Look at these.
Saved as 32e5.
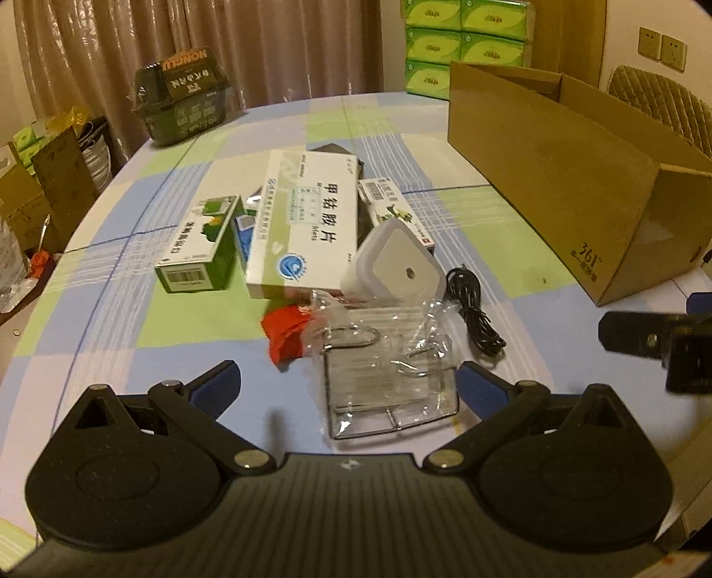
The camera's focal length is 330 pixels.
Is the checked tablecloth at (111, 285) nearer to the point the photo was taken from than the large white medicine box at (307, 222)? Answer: no
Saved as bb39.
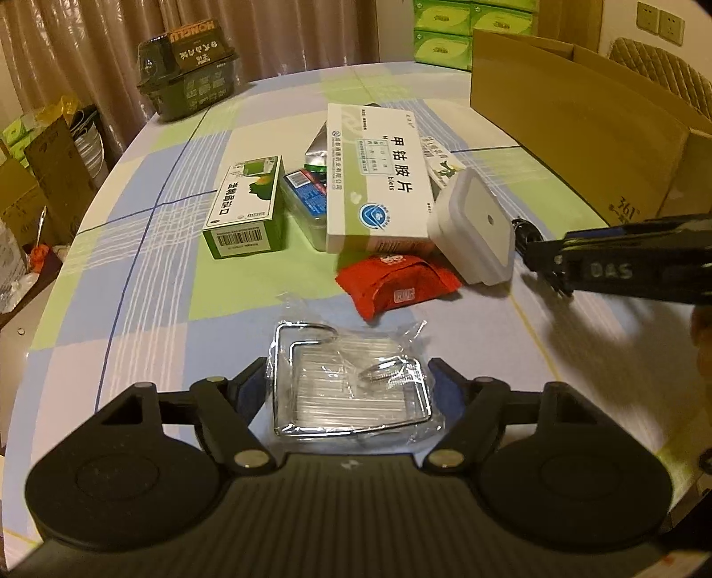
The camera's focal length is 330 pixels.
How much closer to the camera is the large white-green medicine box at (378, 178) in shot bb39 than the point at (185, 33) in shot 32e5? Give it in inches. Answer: 29.9 inches
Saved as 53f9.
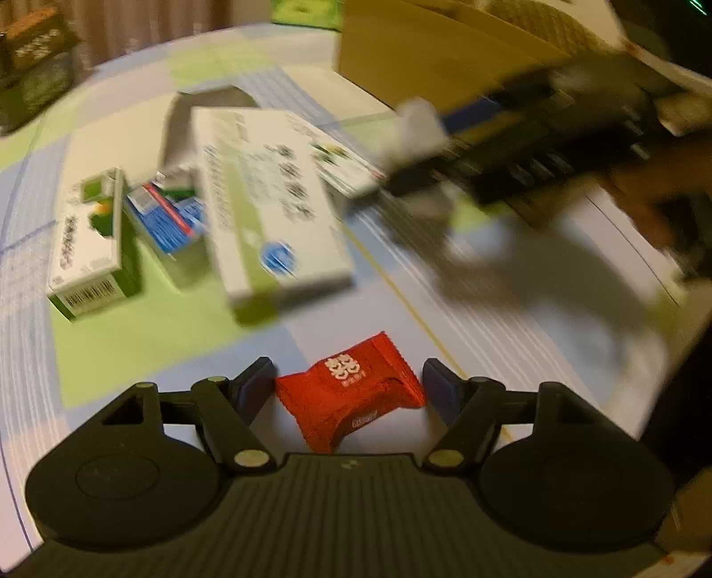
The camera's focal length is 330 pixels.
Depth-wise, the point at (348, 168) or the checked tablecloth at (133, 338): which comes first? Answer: the checked tablecloth at (133, 338)
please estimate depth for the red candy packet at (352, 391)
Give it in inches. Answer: about 5.8 inches
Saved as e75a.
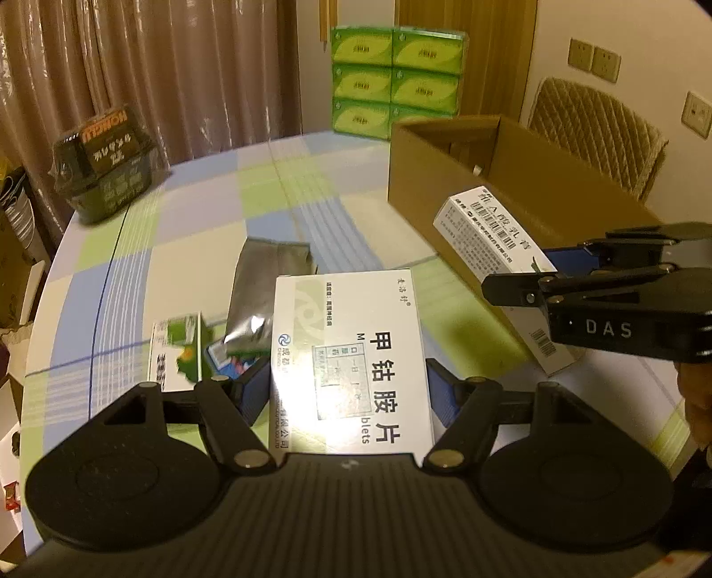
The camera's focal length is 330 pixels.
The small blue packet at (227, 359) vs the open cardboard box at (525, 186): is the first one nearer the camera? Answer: yes
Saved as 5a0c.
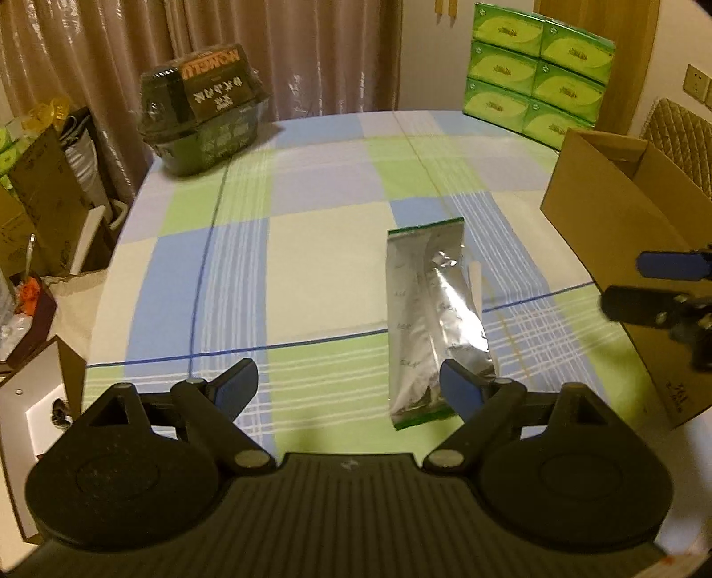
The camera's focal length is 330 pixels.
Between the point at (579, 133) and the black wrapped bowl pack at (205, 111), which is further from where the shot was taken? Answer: the black wrapped bowl pack at (205, 111)
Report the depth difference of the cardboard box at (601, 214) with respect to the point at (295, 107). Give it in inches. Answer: about -39.3 inches
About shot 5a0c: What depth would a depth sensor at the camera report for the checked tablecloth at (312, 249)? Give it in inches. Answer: about 12.9 inches
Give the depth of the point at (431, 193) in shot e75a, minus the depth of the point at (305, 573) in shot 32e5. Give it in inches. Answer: 13.0 inches
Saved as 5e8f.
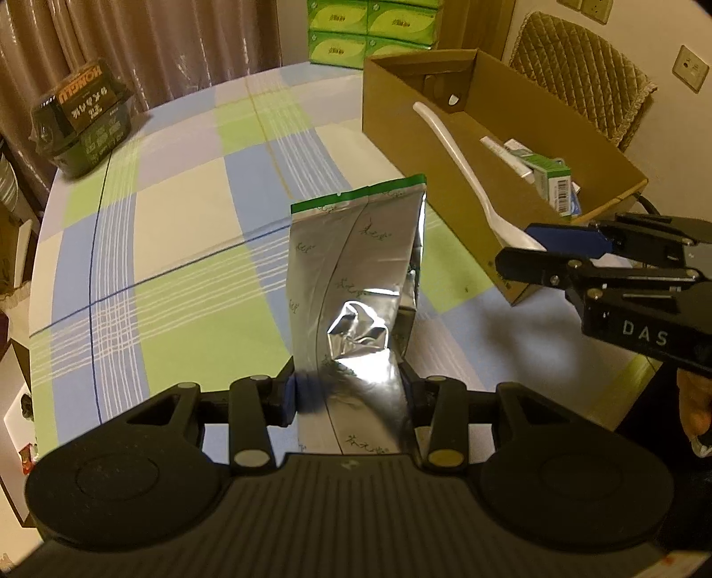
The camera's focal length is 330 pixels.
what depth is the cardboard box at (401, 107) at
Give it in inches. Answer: about 12.2 inches
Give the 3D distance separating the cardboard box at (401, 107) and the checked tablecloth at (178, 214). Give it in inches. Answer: about 11.0 inches
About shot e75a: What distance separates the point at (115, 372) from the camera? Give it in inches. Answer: about 10.6 inches
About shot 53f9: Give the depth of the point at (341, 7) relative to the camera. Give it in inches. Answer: about 17.8 inches
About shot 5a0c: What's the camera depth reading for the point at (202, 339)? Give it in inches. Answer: about 10.3 inches
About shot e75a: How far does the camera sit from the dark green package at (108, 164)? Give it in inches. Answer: about 15.5 inches
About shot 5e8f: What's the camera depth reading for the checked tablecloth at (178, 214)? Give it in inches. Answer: about 13.9 inches
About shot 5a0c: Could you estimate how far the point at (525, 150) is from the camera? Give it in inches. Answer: about 19.0 inches
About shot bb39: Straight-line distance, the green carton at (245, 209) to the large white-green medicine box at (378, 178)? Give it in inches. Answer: about 4.0 inches
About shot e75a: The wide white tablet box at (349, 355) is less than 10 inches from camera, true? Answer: yes
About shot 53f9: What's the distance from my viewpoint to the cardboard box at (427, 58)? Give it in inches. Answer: about 10.0 inches
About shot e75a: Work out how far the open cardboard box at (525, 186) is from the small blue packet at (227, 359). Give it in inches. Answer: about 18.5 inches
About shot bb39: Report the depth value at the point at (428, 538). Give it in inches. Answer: about 1.6 inches
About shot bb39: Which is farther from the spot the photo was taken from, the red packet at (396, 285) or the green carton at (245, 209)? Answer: the green carton
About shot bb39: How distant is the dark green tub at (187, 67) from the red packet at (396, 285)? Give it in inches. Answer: about 20.3 inches
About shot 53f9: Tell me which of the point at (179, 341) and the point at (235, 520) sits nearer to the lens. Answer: the point at (235, 520)
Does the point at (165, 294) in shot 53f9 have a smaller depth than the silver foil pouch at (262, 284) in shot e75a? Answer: yes
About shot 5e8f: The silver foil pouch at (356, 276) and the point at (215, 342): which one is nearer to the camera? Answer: the silver foil pouch at (356, 276)
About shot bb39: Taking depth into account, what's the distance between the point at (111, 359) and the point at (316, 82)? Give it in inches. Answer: about 22.0 inches
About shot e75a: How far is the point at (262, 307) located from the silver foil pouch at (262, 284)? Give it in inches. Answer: about 1.1 inches
